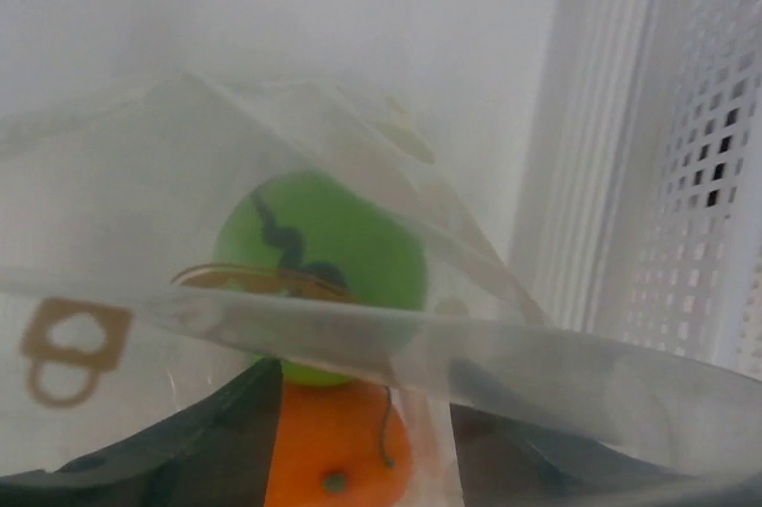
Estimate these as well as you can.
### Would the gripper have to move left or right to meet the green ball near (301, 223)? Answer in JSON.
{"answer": "left"}

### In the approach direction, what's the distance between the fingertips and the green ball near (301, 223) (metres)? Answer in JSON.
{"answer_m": 0.098}

